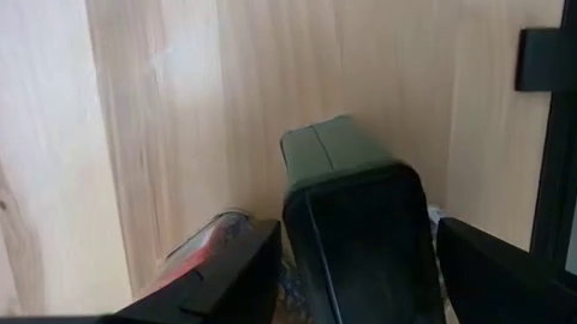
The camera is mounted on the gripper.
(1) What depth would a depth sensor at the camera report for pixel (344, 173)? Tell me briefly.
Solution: The photo places pixel (344, 173) at a depth of 8.3 centimetres.
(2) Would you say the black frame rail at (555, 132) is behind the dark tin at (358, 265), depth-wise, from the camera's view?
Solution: yes
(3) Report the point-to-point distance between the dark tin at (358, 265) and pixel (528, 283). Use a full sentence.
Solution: The 3D distance between the dark tin at (358, 265) and pixel (528, 283) comes to 3.3 centimetres.
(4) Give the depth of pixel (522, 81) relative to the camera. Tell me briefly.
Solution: Pixel (522, 81) appears at a camera distance of 15.2 centimetres.
